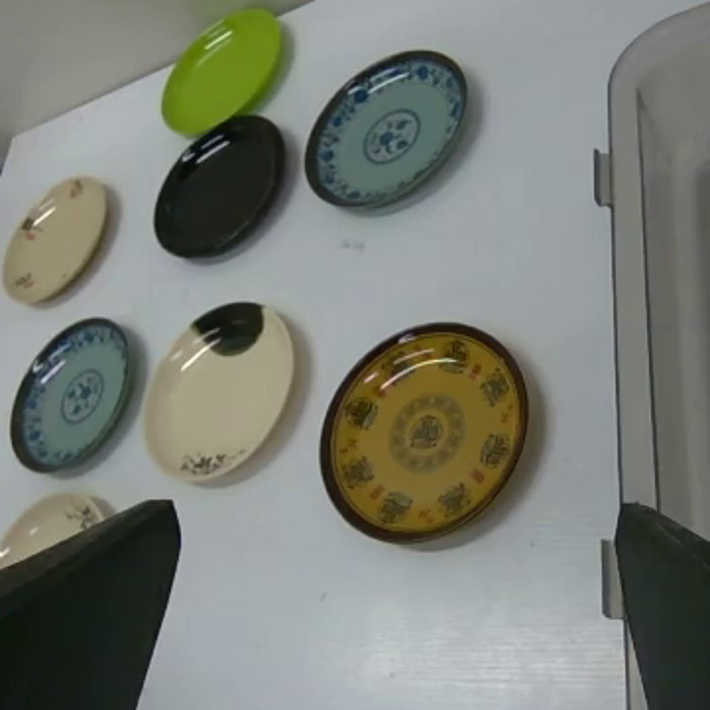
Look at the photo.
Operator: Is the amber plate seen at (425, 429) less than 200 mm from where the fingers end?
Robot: no
